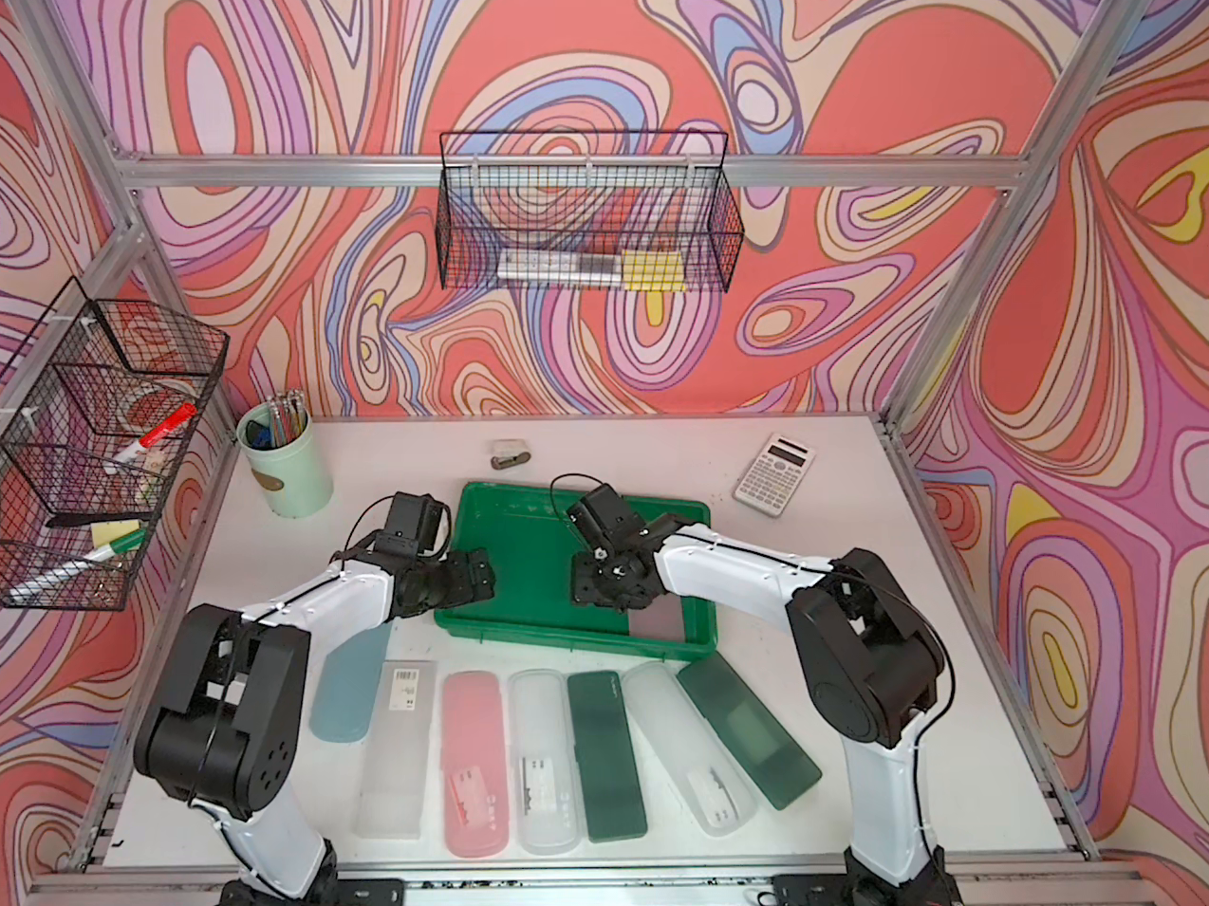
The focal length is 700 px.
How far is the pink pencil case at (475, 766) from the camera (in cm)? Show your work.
Edges: (475, 672), (475, 861)
Actual span ≈ 22.2 cm
Apparent span = 861 - 672 = 189 px
Distance = focal length · actual span / apparent span = 700 · 22.2 / 189 = 82.2 cm
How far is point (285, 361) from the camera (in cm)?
117.0
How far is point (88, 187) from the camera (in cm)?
88.5
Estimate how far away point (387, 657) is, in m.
0.947
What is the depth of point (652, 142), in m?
0.919
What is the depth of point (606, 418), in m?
1.270
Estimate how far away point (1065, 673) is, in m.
0.876
